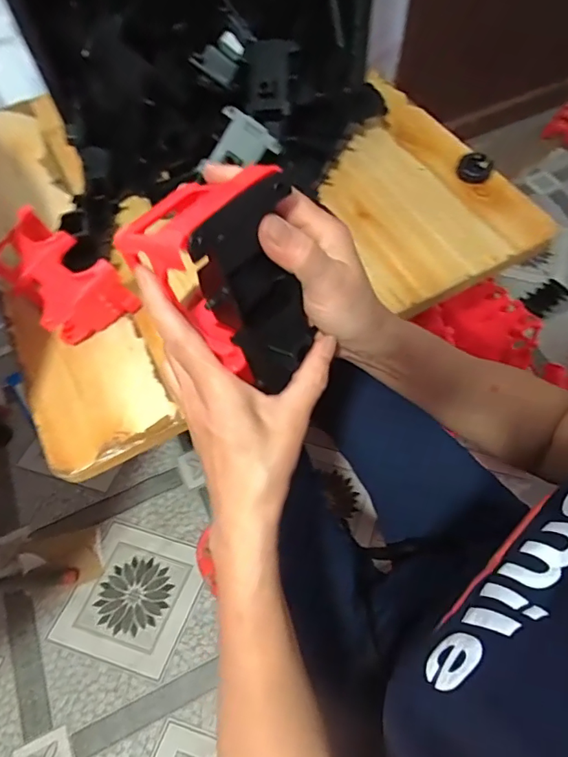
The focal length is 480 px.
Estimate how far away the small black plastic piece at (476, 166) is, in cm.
65.6
